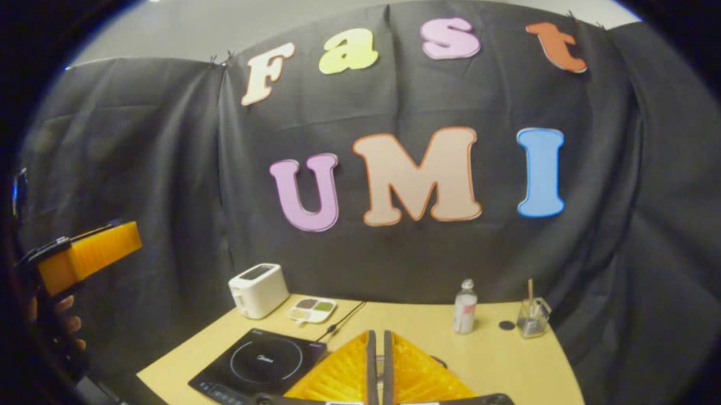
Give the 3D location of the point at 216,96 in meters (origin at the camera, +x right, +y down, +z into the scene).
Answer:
(-0.732, -0.632, 0.995)

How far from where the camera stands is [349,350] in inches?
4.15

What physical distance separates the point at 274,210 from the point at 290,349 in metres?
0.590

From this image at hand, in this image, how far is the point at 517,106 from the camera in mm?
613

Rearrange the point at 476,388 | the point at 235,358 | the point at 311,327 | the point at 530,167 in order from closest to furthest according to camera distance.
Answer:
the point at 476,388 < the point at 235,358 < the point at 530,167 < the point at 311,327

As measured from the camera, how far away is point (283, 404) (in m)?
0.054

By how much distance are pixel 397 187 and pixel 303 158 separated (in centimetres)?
35.4

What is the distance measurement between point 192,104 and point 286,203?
2.463 ft

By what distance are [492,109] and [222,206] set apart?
116.1 centimetres

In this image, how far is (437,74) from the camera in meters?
0.682

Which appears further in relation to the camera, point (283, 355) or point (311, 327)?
point (311, 327)

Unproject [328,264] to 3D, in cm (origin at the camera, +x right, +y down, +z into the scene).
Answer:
(-12.3, 26.4, 89.9)

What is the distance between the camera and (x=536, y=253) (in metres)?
0.652

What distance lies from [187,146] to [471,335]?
1350 mm

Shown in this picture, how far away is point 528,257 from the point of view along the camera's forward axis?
66.4 cm

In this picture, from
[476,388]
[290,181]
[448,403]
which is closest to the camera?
[448,403]

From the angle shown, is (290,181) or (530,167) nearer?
(530,167)

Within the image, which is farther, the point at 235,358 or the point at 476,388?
the point at 235,358

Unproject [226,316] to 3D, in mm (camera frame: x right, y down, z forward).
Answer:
(-547, 489, 782)

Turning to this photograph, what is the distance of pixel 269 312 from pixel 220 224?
51.0cm

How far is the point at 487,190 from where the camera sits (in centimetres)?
68.7

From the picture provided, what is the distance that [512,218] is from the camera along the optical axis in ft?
2.197

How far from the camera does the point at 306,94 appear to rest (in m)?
0.823
